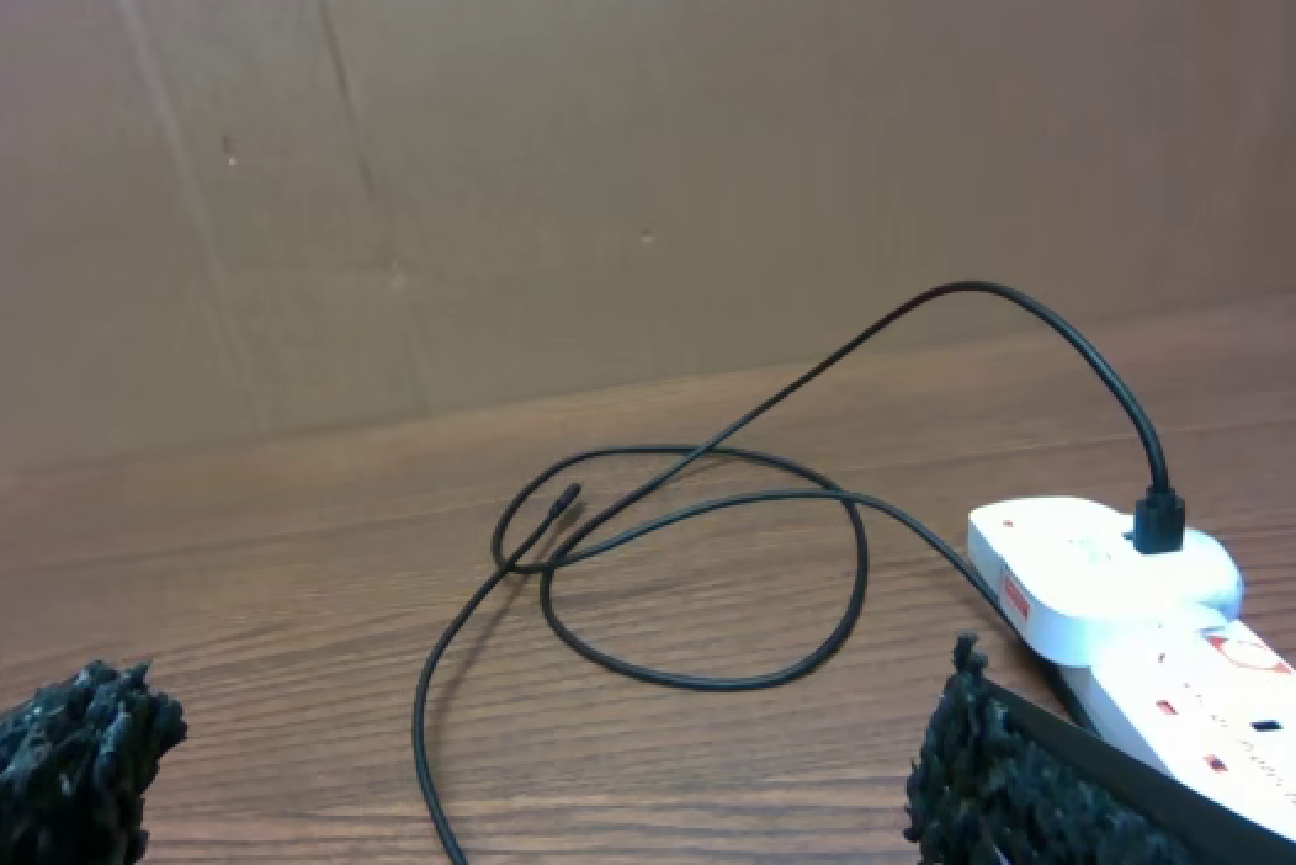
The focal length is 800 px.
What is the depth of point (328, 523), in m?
0.523
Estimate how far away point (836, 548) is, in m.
0.401
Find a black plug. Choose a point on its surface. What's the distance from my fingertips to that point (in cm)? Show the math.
Where the fingertips would meet: pixel (545, 711), depth ≈ 9.5 cm
Black plug: pixel (1159, 508), depth ≈ 28.0 cm
Ahead = object depth - fingertip depth = 28.0 - 9.5 = 18.5 cm
Right of the fingertips ≈ 21.6 cm
Down from the fingertips ≈ -0.3 cm
Straight-line distance = √(ahead² + right² + down²) = √(18.5² + 21.6² + (-0.3)²) = 28.4 cm
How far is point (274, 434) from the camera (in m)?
0.680
